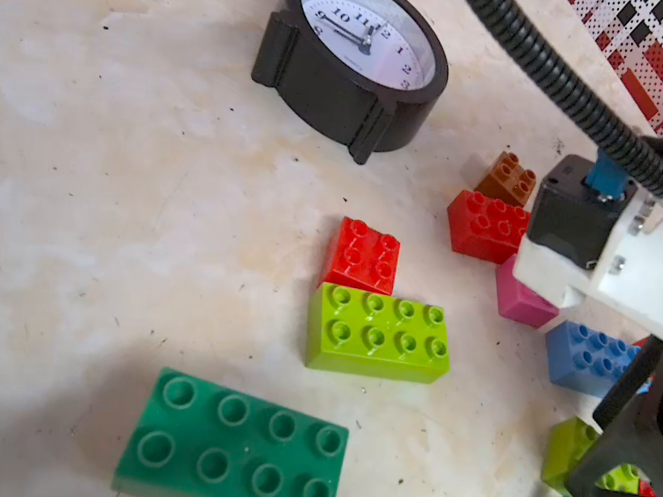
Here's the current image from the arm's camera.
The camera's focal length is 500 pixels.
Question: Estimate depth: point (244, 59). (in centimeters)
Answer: About 30.8 centimeters from the camera.

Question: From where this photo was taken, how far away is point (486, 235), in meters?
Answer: 0.286 meters or so.

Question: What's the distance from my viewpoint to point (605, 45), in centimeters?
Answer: It's 62.3 centimeters away.

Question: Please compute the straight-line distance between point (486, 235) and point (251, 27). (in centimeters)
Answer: The distance is about 18.2 centimeters.

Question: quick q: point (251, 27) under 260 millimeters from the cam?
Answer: No.

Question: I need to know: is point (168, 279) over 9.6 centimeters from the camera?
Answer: Yes.

